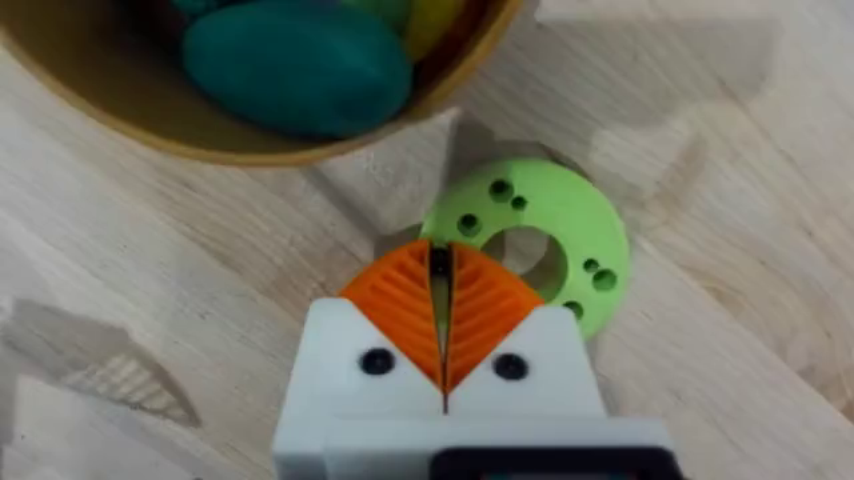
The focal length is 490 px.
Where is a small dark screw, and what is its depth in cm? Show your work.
Pixel: (378, 359)
Opposite edges: (359, 362), (394, 362)
Size in the image = 394 - 359 = 35 px
True size ≈ 1.0 cm
Depth = focal length · true size / size in the image = 490 · 1.0 / 35 = 14.0 cm
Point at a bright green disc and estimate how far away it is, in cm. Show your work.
Pixel: (523, 192)
Opposite edges: (462, 181), (626, 284)
Size in the image = √((626 - 462)² + (284 - 181)²) = 194 px
True size ≈ 8.0 cm
Depth = focal length · true size / size in the image = 490 · 8.0 / 194 = 20.2 cm
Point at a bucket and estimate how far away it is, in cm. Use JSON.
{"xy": [75, 40], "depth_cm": 12.5}
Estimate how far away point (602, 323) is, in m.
0.214
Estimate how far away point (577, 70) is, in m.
0.197
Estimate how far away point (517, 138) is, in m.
0.206
